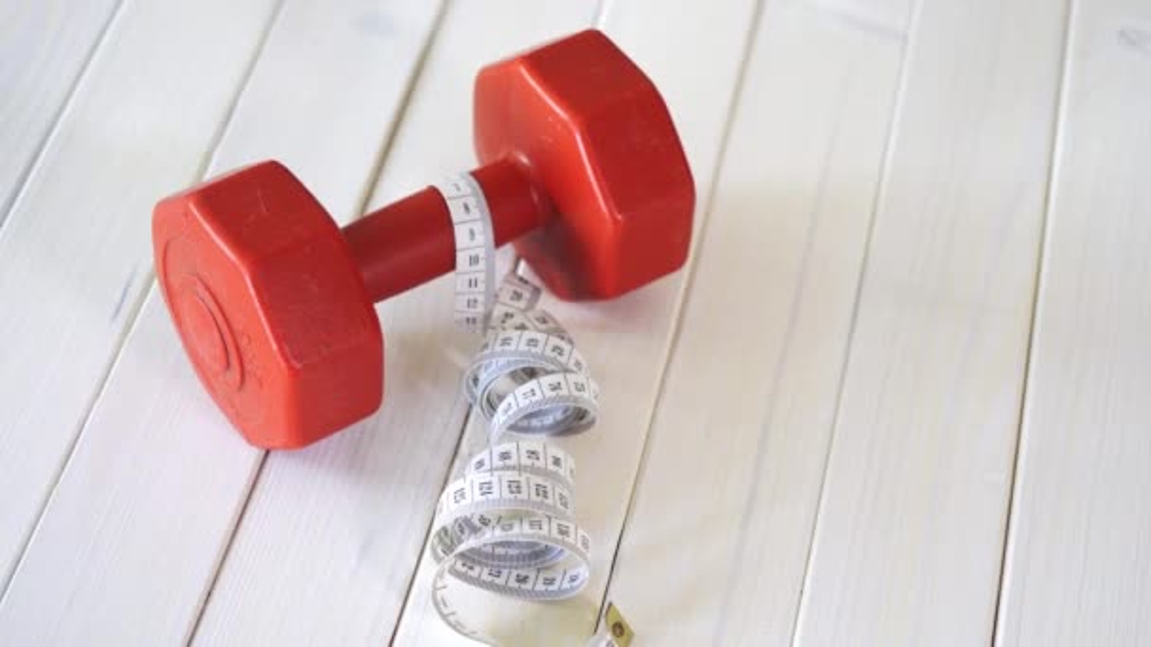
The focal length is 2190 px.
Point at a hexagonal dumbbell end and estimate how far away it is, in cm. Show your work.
Pixel: (267, 307)
Endpoints: (207, 182), (328, 432)
Apparent span = √((328 - 207)² + (432 - 182)²) = 278 px
True span ≈ 9.9 cm
Distance = focal length × true span / apparent span = 2190 × 9.9 / 278 = 78.0 cm
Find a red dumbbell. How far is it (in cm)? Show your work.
Pixel: (330, 277)
Endpoints: (186, 341), (674, 129)
Apparent span = √((674 - 186)² + (341 - 129)²) = 532 px
True span ≈ 19.8 cm
Distance = focal length × true span / apparent span = 2190 × 19.8 / 532 = 81.5 cm
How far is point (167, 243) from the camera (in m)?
0.80
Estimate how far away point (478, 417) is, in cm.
84.9
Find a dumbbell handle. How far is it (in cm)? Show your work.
Pixel: (430, 229)
Endpoints: (356, 263), (538, 190)
Apparent span = √((538 - 356)² + (263 - 190)²) = 196 px
True span ≈ 7.4 cm
Distance = focal length × true span / apparent span = 2190 × 7.4 / 196 = 82.7 cm
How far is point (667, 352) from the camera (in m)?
0.88
